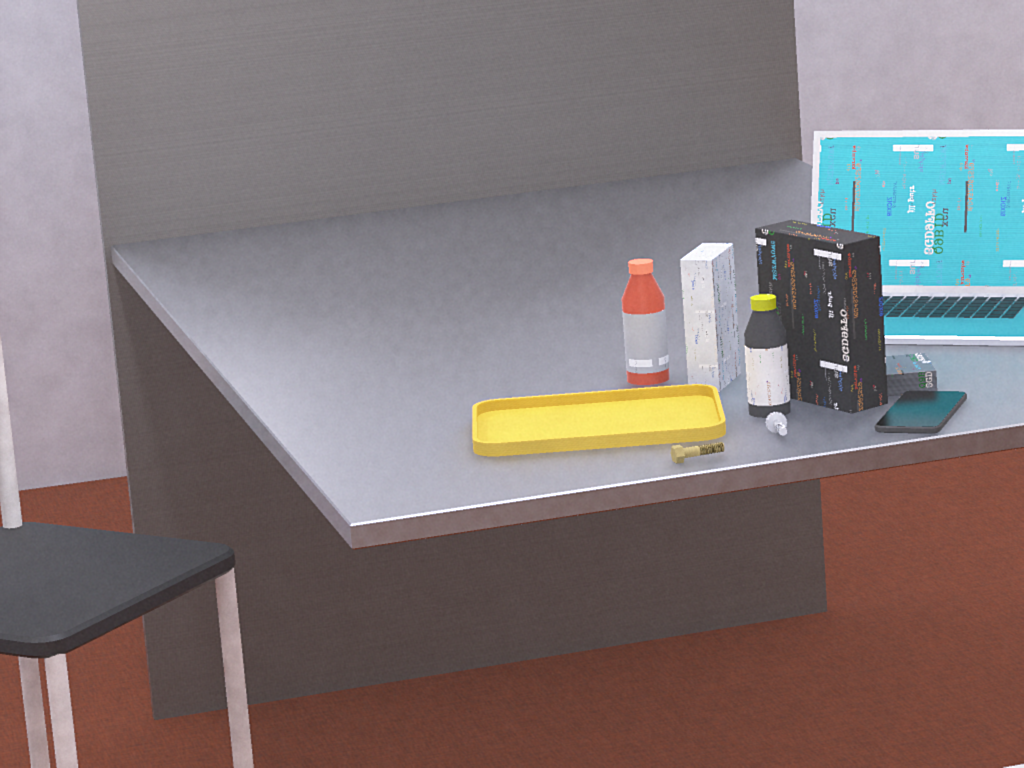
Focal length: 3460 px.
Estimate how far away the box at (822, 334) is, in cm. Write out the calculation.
Real size ≈ 21.8 cm
Endpoints: (817, 224), (826, 406)
Size in the image = √((826 - 817)² + (406 - 224)²) = 182 px
Distance from the camera = focal length × real size / size in the image = 3460 × 21.8 / 182 = 414.4 cm
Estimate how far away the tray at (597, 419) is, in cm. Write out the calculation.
Real size ≈ 29.9 cm
Endpoints: (472, 429), (722, 410)
Size in the image = √((722 - 472)² + (429 - 410)²) = 251 px
Distance from the camera = focal length × real size / size in the image = 3460 × 29.9 / 251 = 412.2 cm
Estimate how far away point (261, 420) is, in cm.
427.1
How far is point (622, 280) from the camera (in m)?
4.872
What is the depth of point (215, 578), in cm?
483.3
